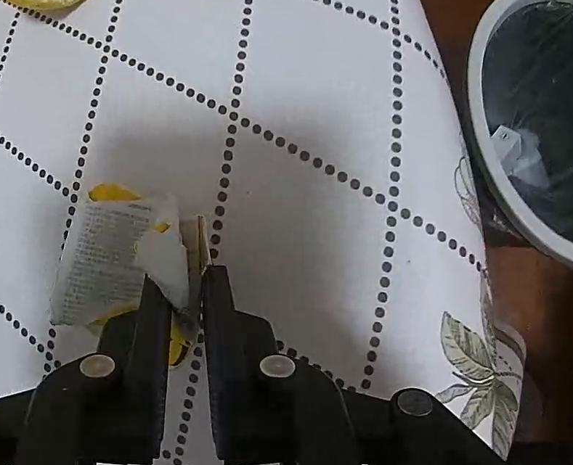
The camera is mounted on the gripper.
Given the crumpled yellow-and-white wrapper located at [115, 265] and the round table located at [261, 33], return the one farther from the camera. Answer: round table
depth from camera for the spot at pixel [192, 180]
Use cm. Answer: 14.9
Find out if the spot at pixel [204, 191] is farther than 6 centimetres from the camera
Answer yes or no. Answer: Yes
In this image, is the spot at pixel [129, 54] over 25 centimetres away from the camera? Answer yes or no. Answer: No
Which one is less deep in the scene, the spot at pixel [98, 141] or the spot at pixel [72, 265]? Answer: spot at pixel [72, 265]
Distance of the spot at pixel [436, 149] from the lens? Use cm. Answer: 14.4
How far back from the lens is the spot at pixel [427, 273]? Use cm. Answer: 14.0
